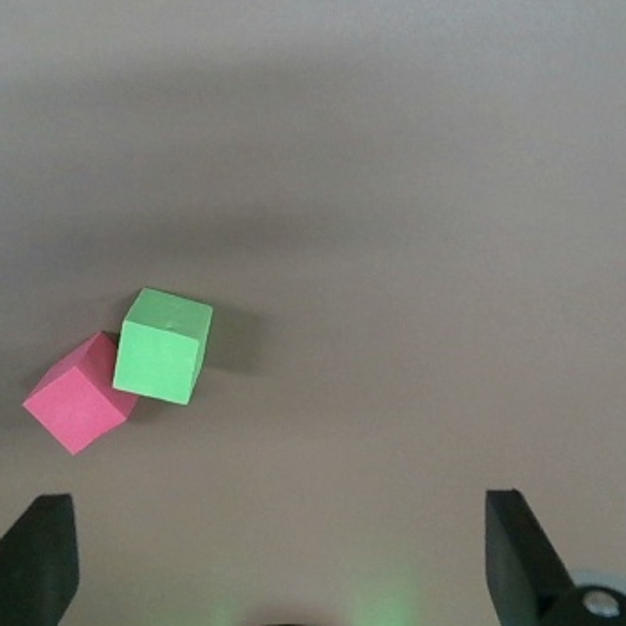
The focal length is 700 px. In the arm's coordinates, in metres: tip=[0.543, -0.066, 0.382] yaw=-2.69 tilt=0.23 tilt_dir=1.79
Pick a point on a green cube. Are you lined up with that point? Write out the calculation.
Green cube: pixel (166, 326)
Spot straight below the gripper: (334, 156)
Gap right in the image: about -0.126 m
Gap up in the image: about -0.119 m
Image right, in the arm's axes = (cos(yaw), sin(yaw)) = (cos(-2.69), sin(-2.69)) = (-0.900, -0.436)
Image up, in the arm's axes = (-sin(yaw), cos(yaw)) = (0.436, -0.900)
Move = gap right * image right + gap up * image up = -0.126 * (-0.900, -0.436) + (-0.119) * (0.436, -0.900) = (0.062, 0.162) m
Goal = tip + move = (0.543, -0.066) + (0.062, 0.162) = (0.605, 0.096) m
Distance to move = sqrt(0.062^2 + 0.162^2) = 0.173 m
Lined up (within 0.02 m)? 0.173 >= 0.02, so no
